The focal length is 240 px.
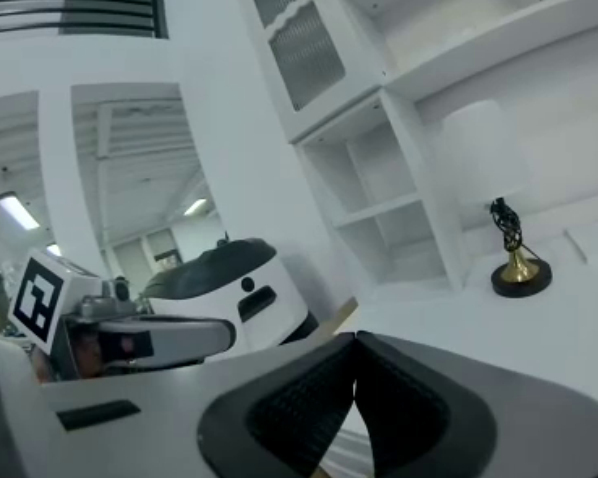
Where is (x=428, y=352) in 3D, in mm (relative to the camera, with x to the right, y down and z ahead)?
(52, 50, 91)

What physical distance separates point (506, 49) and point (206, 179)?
1.717 m

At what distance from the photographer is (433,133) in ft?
1.950

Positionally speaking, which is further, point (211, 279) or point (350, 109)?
point (211, 279)

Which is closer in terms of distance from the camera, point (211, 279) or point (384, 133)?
point (384, 133)

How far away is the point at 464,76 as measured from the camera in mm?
453

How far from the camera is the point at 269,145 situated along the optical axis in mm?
1098

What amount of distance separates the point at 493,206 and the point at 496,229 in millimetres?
241

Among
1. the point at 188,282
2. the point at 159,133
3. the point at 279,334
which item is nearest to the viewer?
the point at 188,282

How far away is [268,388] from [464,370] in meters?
0.068

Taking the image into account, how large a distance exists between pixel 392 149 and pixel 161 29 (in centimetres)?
236.4

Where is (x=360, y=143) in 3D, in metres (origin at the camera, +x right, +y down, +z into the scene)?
(0.198, -0.320, 0.757)

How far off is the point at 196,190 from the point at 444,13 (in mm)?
5184

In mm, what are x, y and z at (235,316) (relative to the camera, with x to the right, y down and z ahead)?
(-217, 263, 841)

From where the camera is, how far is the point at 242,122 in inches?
47.03

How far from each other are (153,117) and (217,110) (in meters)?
1.474

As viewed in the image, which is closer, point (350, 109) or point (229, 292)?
point (350, 109)

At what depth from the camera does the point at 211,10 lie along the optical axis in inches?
44.24

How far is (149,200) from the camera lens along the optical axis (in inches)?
184.13

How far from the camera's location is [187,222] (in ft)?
19.842

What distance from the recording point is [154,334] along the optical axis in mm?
175

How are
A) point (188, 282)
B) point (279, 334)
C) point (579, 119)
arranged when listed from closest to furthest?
point (579, 119), point (188, 282), point (279, 334)

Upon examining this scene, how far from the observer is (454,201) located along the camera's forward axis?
2.061ft
